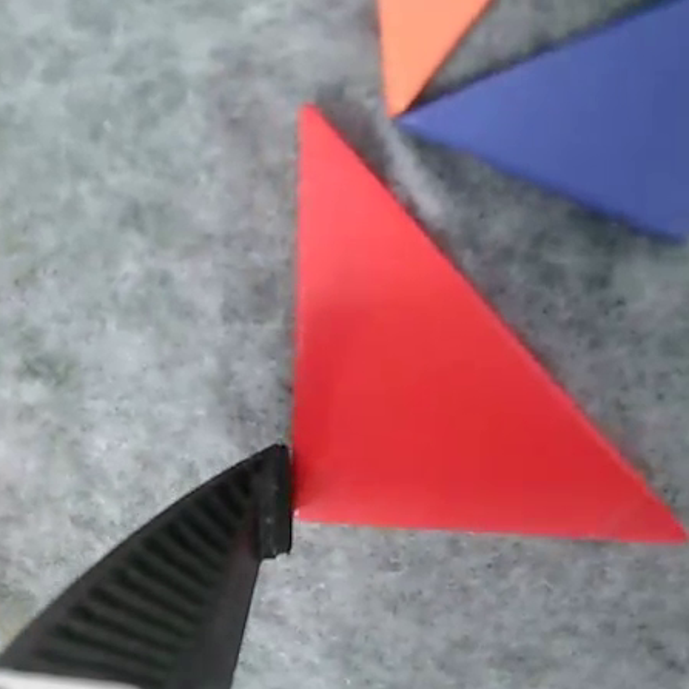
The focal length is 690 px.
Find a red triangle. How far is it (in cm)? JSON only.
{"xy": [433, 406], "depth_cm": 11.3}
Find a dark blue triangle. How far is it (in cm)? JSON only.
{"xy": [618, 104], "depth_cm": 10.2}
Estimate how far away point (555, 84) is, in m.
0.101
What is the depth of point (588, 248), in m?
0.115
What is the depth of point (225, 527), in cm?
10.4
